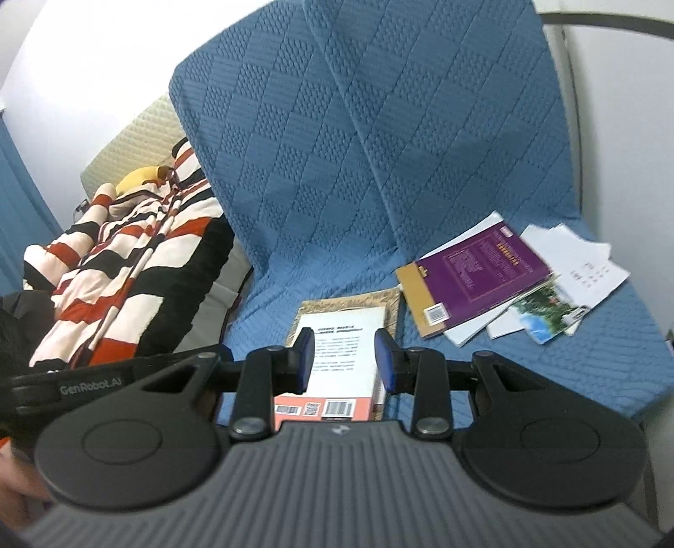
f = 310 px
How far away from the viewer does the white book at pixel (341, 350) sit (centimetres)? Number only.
41.4

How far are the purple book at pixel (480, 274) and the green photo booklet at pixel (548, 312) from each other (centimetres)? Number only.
11.9

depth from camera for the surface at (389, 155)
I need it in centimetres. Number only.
46.3

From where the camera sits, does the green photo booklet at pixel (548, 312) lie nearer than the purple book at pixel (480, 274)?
Yes.

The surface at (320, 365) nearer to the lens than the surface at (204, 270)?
Yes.

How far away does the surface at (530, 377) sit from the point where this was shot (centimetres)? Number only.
6.8

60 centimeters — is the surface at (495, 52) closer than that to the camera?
Yes.

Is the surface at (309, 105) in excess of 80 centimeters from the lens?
No.

